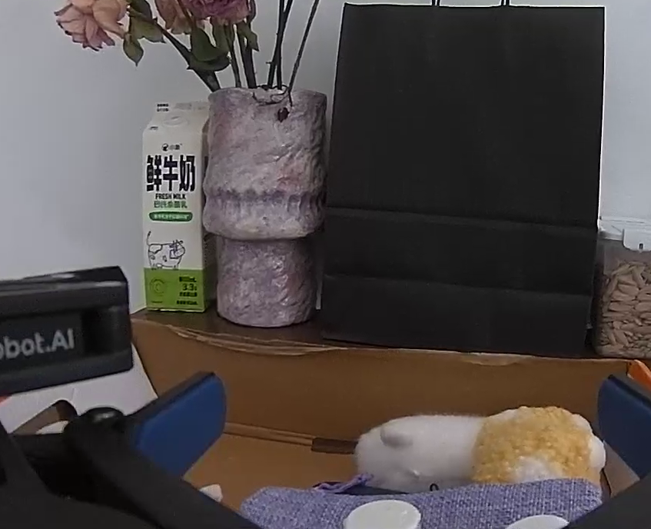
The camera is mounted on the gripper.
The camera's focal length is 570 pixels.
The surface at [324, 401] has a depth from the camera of 34.8 cm.
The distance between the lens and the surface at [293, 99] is 54.0 cm.
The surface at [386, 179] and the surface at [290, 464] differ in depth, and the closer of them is the surface at [290, 464].
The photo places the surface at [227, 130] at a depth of 55.1 cm.
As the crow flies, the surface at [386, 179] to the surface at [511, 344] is 19.4 cm.
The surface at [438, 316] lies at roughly 52.5 cm from the camera.
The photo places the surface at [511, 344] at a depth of 50.8 cm.
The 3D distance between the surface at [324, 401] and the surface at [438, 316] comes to 21.0 cm.
